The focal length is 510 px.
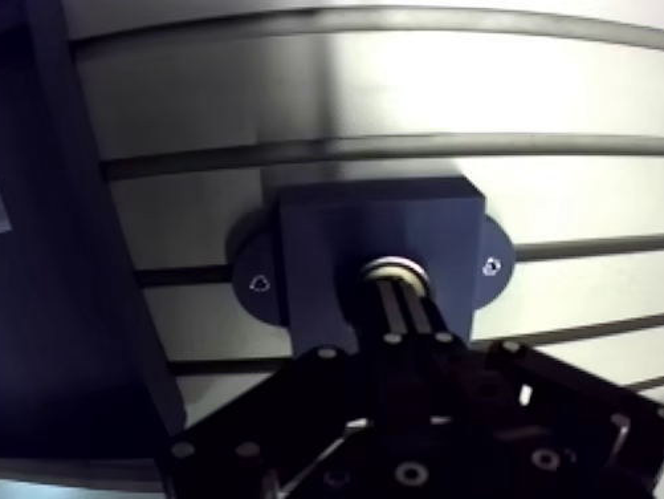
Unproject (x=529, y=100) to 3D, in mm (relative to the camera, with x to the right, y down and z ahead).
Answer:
(80, -60, 187)

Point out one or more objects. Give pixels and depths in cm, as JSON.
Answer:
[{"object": "table", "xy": [408, 94], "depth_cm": 18.4}, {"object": "bearing", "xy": [395, 270], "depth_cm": 18.1}, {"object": "housing", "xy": [375, 226], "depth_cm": 18.1}]

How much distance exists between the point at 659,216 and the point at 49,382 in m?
0.318

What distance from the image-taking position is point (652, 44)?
18.3 cm

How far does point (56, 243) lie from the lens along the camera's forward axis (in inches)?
7.58

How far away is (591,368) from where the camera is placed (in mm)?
254

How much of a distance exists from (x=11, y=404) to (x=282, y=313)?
6.63 inches

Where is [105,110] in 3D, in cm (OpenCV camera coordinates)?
(-8.7, -5.4, 17.7)

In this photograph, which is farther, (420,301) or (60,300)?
(60,300)

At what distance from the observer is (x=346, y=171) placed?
0.196 metres

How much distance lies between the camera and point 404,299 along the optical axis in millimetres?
164

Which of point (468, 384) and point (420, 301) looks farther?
point (420, 301)

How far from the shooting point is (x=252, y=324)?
22.4cm

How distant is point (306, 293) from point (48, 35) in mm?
133

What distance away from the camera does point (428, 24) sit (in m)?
0.176

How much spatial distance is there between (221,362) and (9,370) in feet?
0.377

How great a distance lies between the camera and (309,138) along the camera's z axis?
0.619 feet

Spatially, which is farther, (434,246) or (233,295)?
(233,295)
